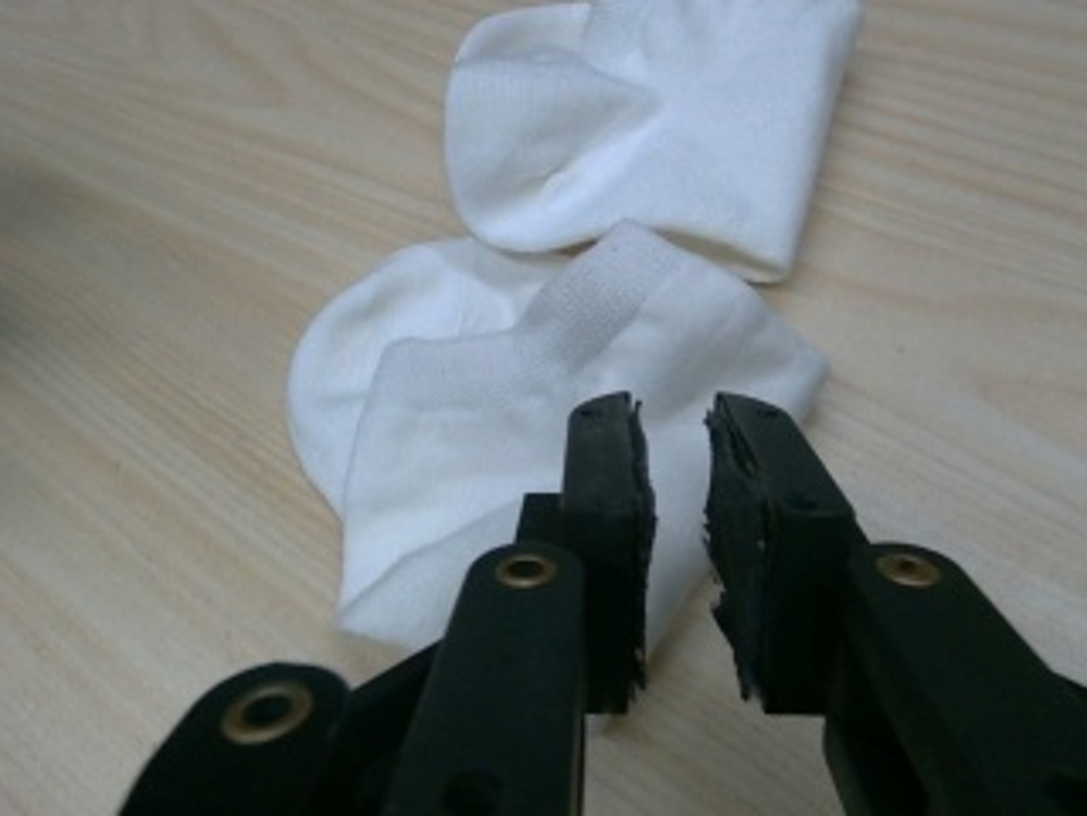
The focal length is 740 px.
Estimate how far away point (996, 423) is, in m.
0.146
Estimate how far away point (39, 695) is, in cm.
14.2
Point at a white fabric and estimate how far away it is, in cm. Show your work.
Pixel: (640, 110)
Endpoints: (446, 141), (823, 141)
Span in the image = 823 - 446 = 377 px
Actual span ≈ 8.3 cm
Depth = focal length × actual span / span in the image = 740 × 8.3 / 377 = 16.3 cm
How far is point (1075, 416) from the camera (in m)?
0.144
